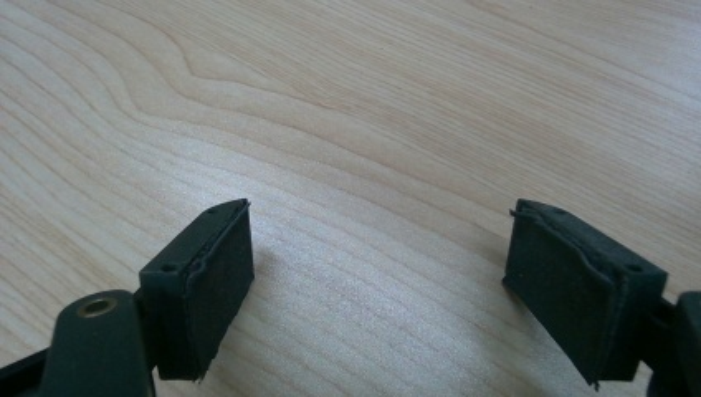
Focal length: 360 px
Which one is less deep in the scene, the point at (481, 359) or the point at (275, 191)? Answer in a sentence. Of the two, the point at (481, 359) and the point at (275, 191), the one nearest the camera is the point at (481, 359).
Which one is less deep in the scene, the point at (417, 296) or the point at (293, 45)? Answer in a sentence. Of the two, the point at (417, 296) and the point at (293, 45), the one nearest the camera is the point at (417, 296).
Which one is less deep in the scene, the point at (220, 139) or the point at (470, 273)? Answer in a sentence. Of the two, the point at (220, 139) and the point at (470, 273), the one nearest the camera is the point at (470, 273).
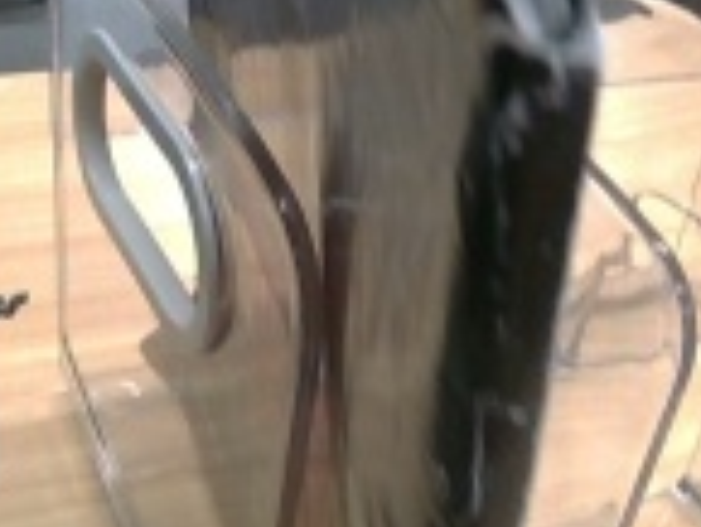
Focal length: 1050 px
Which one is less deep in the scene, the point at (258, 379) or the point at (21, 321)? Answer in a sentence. Of the two, the point at (258, 379) and the point at (21, 321), the one nearest the camera is the point at (258, 379).
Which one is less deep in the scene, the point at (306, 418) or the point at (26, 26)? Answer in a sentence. Of the two, the point at (306, 418) and the point at (26, 26), the one nearest the camera is the point at (306, 418).
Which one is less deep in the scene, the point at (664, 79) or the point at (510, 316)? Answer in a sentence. Of the two, the point at (664, 79) and the point at (510, 316), the one nearest the camera is the point at (510, 316).
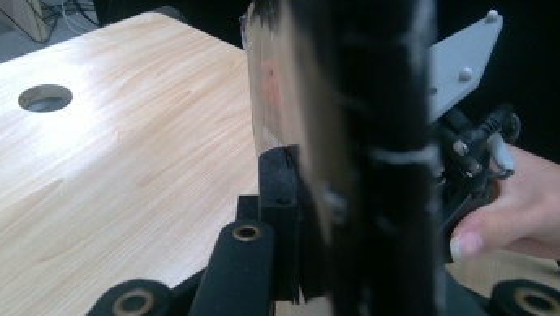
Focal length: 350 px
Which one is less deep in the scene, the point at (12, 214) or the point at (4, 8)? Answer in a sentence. Of the two, the point at (12, 214) and the point at (4, 8), the one nearest the camera is the point at (12, 214).
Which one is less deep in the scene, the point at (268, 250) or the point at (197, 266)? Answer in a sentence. Of the two, the point at (268, 250) and the point at (197, 266), the one nearest the camera is the point at (268, 250).
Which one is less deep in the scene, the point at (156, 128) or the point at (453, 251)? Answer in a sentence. Of the two, the point at (156, 128) and the point at (453, 251), the one nearest the camera is the point at (453, 251).
